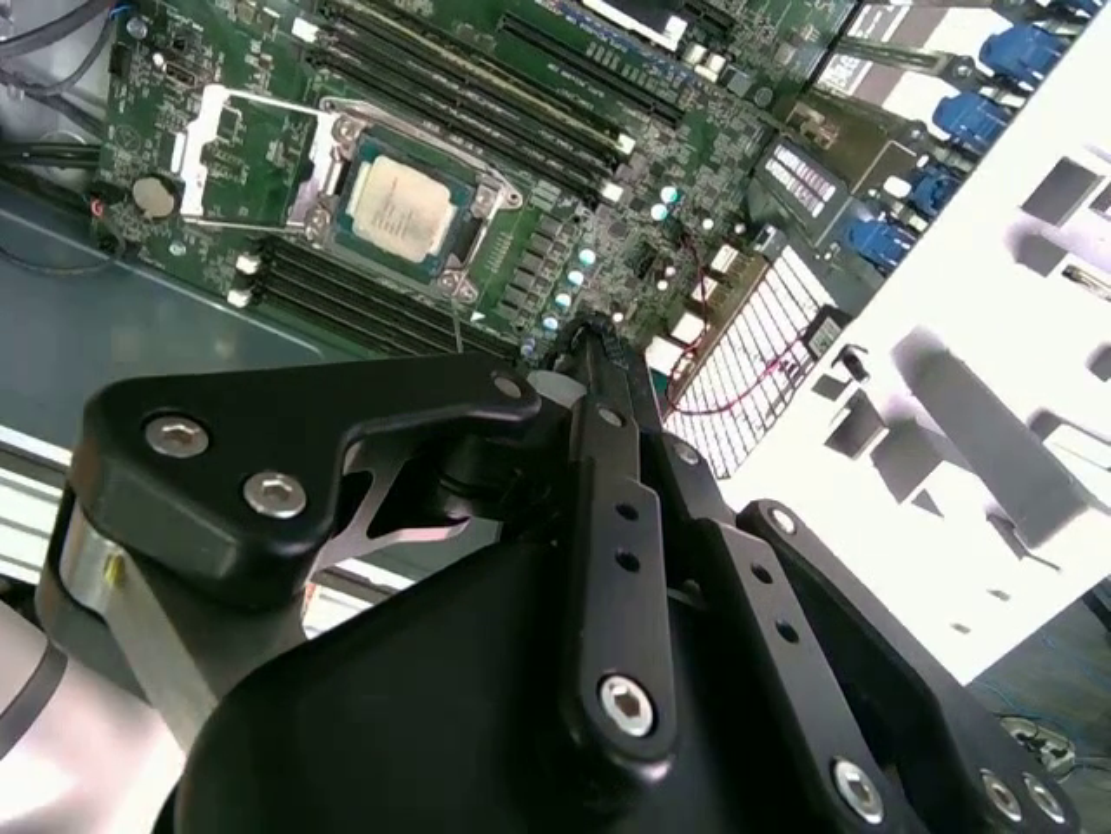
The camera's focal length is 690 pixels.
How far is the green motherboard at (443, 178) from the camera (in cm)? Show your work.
Physical size ≈ 32.0 cm
Edges: (98, 178), (747, 178)
Size in the image = 747 - 98 = 649 px
Distance from the camera = focal length · physical size / size in the image = 690 · 32.0 / 649 = 34.0 cm
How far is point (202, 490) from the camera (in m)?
0.070
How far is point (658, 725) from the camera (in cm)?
6.4
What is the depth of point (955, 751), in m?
0.082
